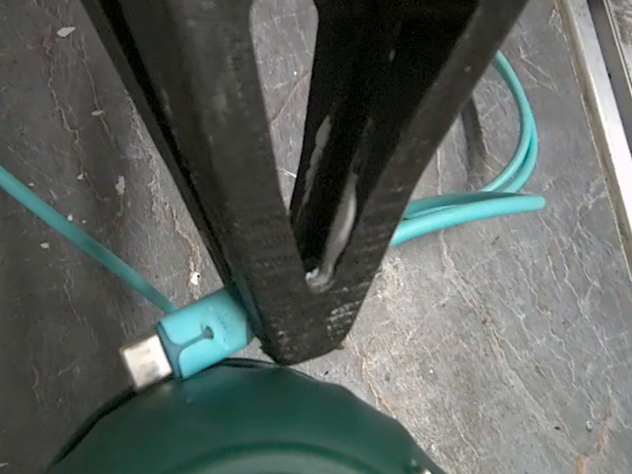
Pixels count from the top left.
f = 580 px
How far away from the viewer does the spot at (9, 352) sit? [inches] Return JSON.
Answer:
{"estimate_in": 6.8}
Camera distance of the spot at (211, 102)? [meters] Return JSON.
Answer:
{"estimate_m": 0.067}
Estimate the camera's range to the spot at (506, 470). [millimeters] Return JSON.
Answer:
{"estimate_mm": 205}
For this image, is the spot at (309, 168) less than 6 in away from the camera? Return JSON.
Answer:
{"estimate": true}
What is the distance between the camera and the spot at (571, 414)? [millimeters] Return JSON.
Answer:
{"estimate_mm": 217}
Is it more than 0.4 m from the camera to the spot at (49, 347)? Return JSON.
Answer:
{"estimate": false}
